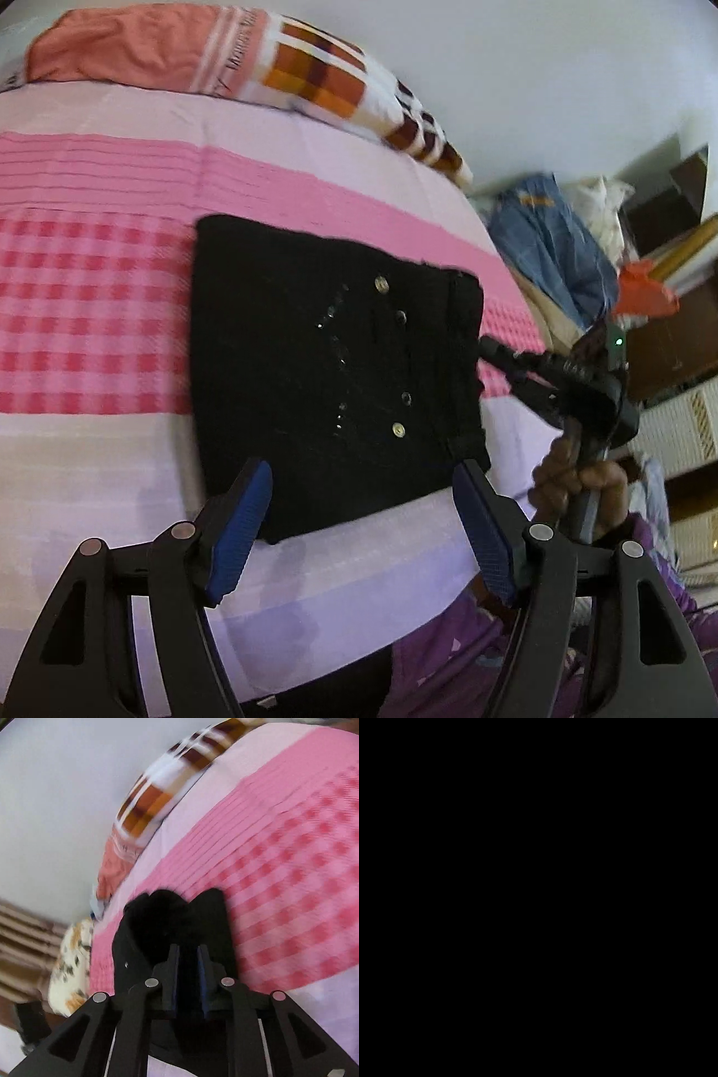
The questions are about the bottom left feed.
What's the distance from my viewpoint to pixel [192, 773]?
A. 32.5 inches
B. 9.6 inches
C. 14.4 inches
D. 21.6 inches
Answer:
C.
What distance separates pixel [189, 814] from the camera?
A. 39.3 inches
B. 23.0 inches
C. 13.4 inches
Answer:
C.
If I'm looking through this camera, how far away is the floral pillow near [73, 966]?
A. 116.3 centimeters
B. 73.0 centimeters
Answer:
B.
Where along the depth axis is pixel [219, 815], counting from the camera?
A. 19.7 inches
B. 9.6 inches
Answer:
B.
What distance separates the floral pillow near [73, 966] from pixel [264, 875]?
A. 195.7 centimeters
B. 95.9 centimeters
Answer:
B.
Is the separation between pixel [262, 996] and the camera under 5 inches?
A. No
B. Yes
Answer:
B.
